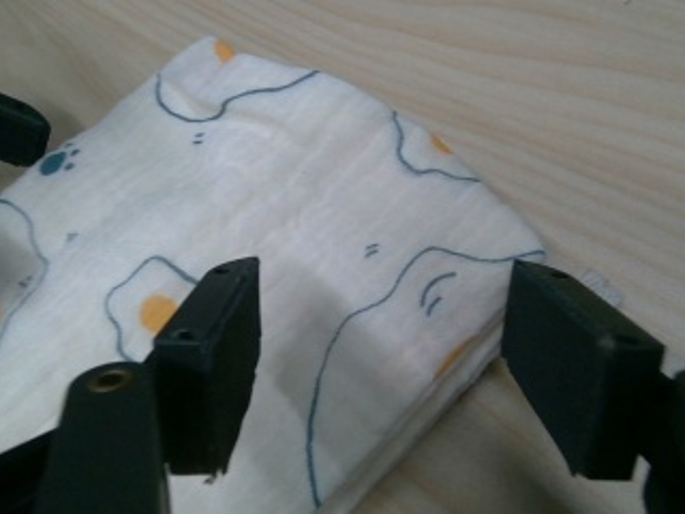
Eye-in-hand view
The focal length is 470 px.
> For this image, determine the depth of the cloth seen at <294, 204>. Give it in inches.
Approximately 4.9 in.
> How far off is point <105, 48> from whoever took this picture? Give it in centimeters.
Approximately 19.7 cm.
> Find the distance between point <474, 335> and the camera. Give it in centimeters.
Approximately 10.5 cm.
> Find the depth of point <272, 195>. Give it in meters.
Approximately 0.126 m.
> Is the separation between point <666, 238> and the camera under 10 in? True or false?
True.
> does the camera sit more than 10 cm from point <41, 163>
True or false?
True.
